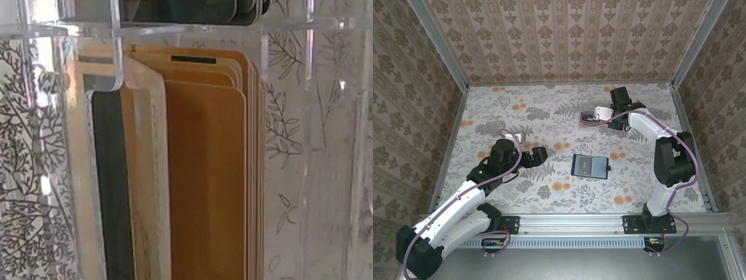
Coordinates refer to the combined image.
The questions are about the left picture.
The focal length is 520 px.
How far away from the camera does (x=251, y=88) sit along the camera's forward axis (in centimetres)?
11.1

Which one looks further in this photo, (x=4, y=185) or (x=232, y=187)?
(x=4, y=185)

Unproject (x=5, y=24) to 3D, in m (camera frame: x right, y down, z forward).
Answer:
(-0.054, -0.035, 0.154)

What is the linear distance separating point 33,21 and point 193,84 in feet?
0.22

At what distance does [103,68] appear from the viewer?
0.13 metres

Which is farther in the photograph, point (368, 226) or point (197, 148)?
point (368, 226)

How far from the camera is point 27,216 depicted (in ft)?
0.56

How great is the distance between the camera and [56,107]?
6.59 inches

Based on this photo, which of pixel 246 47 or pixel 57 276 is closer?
pixel 246 47

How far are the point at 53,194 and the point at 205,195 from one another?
0.231 ft

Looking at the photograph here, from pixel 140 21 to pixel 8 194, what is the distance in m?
0.08

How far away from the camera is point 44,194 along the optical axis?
0.567 feet

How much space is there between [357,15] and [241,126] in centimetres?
14.1

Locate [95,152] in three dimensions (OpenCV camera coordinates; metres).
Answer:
(-0.025, 0.003, 0.140)

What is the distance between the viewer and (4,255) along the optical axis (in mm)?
170

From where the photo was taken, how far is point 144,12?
121mm

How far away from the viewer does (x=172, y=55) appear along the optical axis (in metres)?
0.12
